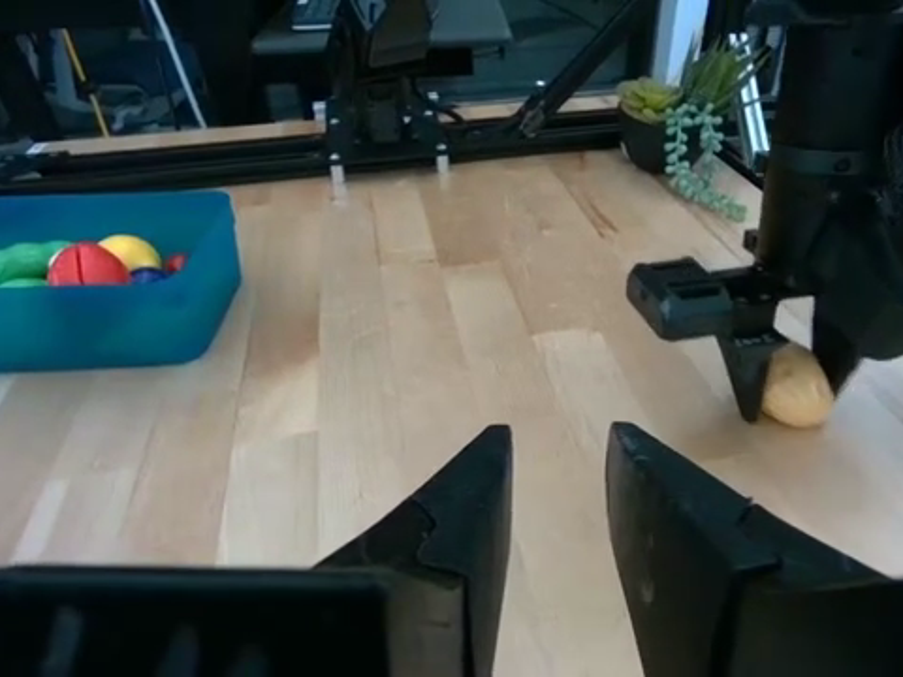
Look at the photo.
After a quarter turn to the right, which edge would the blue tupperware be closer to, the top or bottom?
Top.
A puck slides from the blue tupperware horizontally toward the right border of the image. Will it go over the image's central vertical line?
Yes.
